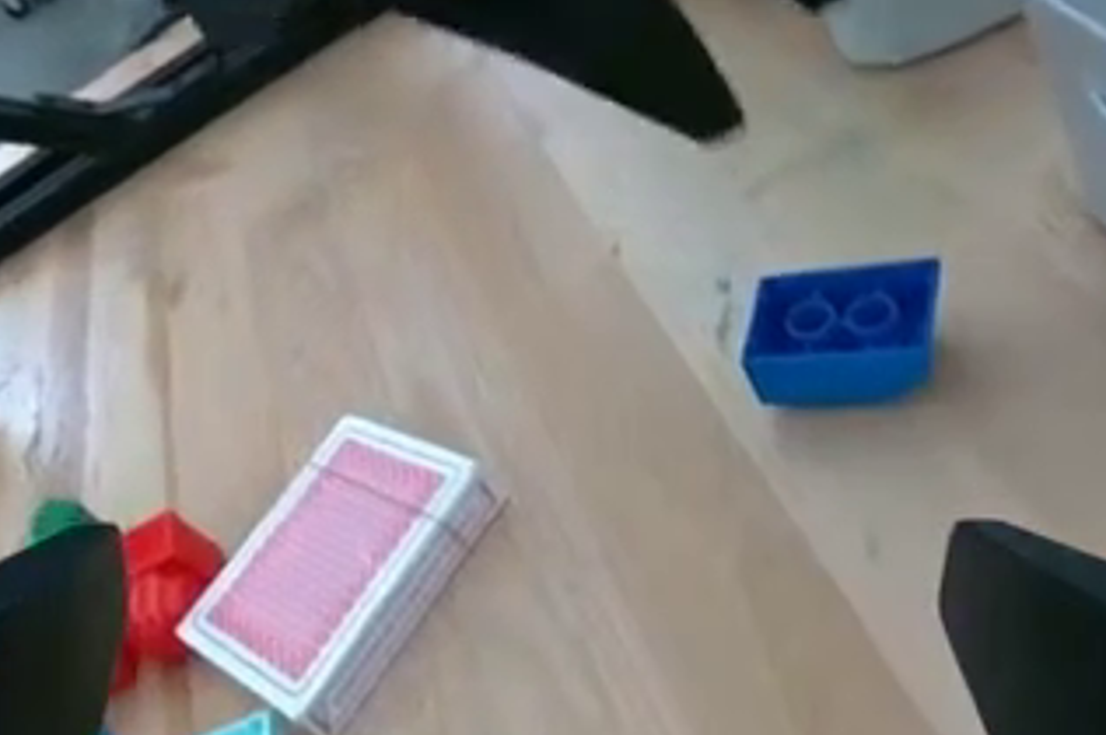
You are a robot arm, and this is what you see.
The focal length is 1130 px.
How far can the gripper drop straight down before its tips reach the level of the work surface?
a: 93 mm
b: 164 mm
b

